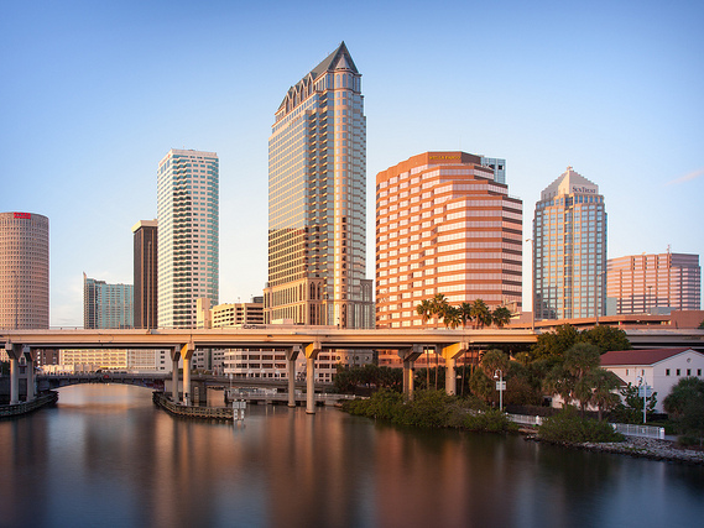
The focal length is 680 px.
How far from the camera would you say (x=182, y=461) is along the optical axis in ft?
215

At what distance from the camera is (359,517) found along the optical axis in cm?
4441

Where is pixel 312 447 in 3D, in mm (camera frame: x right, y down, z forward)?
(-4440, 20494, 75913)

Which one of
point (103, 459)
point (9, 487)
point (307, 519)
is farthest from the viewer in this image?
point (103, 459)

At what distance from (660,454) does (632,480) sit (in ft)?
35.8

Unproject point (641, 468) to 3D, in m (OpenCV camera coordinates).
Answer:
(25.85, 18.22, 60.73)

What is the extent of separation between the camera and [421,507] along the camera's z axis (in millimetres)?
47316

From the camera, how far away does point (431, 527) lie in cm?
4219

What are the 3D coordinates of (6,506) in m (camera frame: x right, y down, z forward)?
(-24.21, 17.00, 47.41)

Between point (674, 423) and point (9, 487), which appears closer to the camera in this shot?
point (9, 487)

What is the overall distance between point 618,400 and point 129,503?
5510cm

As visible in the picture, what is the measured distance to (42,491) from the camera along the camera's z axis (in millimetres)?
52224

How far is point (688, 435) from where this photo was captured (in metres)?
67.2

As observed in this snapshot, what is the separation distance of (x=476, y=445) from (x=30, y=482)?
4541 centimetres

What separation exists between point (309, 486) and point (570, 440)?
33.9 meters

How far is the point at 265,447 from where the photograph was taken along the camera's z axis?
7600cm

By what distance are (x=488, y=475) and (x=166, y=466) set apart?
29.3 meters

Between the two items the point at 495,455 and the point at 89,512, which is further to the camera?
the point at 495,455

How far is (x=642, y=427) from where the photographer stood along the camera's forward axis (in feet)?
246

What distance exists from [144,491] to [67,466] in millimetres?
15785

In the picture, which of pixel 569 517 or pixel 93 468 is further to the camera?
pixel 93 468

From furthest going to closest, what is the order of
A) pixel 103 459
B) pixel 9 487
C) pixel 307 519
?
pixel 103 459 > pixel 9 487 > pixel 307 519

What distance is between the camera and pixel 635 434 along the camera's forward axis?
74.9 metres
